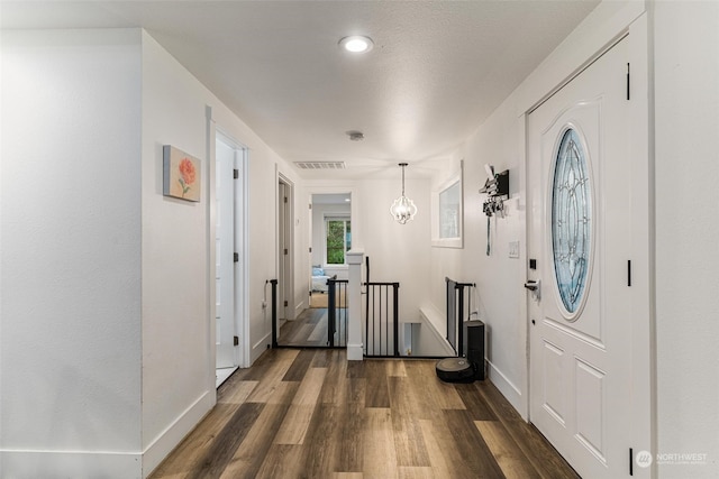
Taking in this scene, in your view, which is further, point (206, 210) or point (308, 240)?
point (308, 240)

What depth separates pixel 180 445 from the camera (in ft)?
7.08

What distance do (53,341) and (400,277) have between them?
5366mm

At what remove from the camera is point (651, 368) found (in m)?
1.39

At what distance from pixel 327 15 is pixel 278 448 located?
244 centimetres

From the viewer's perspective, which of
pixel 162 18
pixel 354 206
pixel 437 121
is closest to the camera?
pixel 162 18

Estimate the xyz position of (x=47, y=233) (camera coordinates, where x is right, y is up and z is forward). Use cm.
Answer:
(-166, 3, 187)

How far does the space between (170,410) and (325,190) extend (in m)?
4.89

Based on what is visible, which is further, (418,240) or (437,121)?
(418,240)

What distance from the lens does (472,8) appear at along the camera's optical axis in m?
1.69

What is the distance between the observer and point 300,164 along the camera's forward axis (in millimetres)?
5246

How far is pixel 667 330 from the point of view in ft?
4.33

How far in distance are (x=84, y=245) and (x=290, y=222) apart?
148 inches

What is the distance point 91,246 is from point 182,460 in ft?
4.31

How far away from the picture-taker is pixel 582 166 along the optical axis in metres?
1.86

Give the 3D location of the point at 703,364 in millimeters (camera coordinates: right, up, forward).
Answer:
(1159, -420, 1178)

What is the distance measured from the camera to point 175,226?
7.16 feet

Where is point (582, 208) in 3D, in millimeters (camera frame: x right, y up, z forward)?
(1190, 168, 1867)

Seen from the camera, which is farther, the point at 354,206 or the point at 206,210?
the point at 354,206

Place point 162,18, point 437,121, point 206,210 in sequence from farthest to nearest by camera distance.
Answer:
point 437,121 → point 206,210 → point 162,18

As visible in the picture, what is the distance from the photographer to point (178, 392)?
7.22 feet

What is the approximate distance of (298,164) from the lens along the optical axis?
5.25 meters

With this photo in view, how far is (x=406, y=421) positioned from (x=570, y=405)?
1.04 meters
